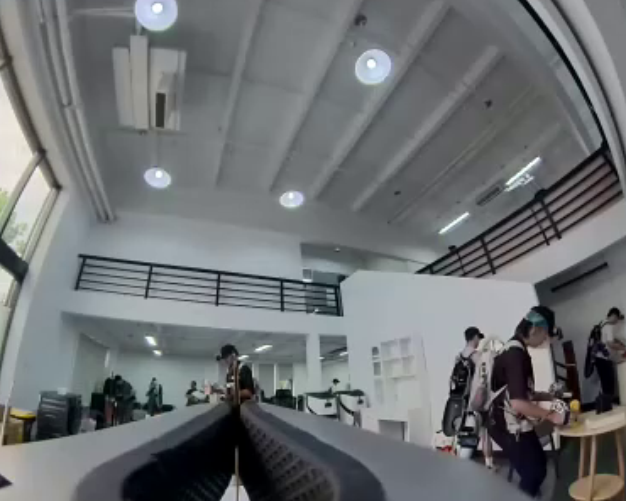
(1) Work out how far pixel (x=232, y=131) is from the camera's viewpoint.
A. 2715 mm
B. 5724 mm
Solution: B
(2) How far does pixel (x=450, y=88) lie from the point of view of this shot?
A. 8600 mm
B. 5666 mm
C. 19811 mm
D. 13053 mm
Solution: B
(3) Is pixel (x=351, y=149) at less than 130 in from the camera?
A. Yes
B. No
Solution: B
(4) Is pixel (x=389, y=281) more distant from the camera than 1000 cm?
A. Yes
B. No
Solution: B
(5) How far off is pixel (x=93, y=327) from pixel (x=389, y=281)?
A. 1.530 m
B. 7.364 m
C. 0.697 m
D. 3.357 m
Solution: B
